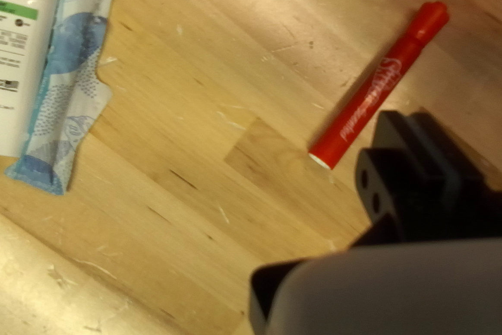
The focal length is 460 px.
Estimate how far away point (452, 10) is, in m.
0.291
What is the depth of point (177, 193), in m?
0.283
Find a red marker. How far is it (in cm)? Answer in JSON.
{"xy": [379, 87], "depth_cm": 27.9}
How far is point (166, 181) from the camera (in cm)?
28.2
